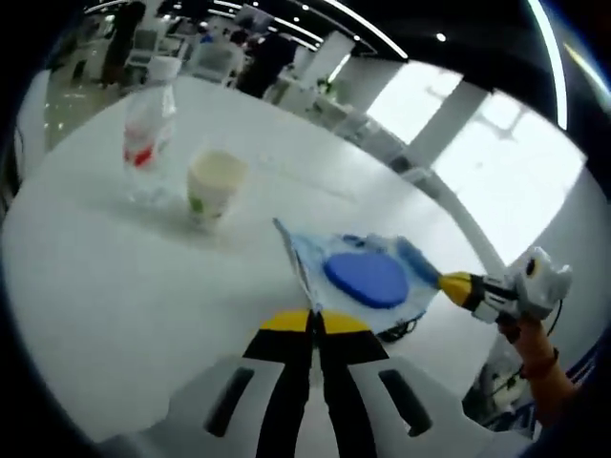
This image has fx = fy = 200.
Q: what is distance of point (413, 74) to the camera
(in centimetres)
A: Roughly 285.1 centimetres from the viewpoint.
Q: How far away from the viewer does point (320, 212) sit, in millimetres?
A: It's about 398 millimetres away.
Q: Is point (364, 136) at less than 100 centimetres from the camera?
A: No
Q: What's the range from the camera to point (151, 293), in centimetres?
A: The depth is 14.0 centimetres.
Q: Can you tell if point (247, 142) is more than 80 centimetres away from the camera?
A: No
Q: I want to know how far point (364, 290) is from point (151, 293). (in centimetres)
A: Best guess: 20.6 centimetres.
